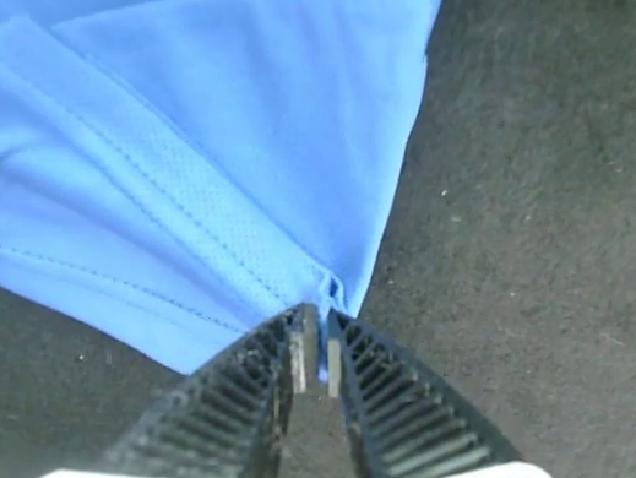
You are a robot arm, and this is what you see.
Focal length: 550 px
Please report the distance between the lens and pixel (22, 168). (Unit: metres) About 0.158 metres from the camera.
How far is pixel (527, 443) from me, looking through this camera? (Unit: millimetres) That's 191 millimetres.
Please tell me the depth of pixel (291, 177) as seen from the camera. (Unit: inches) Close to 6.0 inches.
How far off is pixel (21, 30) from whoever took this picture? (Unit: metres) It's 0.152 metres away.
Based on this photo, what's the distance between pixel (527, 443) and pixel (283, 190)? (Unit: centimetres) 12.5 centimetres or so.
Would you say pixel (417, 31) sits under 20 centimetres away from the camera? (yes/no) yes
